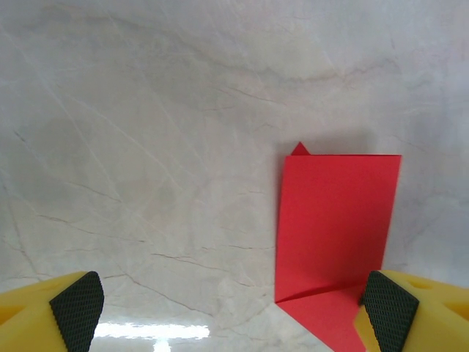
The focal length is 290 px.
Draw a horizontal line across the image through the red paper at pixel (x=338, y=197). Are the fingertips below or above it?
Below
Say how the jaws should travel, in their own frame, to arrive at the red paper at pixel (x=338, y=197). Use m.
0.07m right, 0.03m down, 0.10m forward
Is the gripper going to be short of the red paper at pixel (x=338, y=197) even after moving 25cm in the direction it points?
Nope
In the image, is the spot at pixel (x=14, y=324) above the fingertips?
Nope
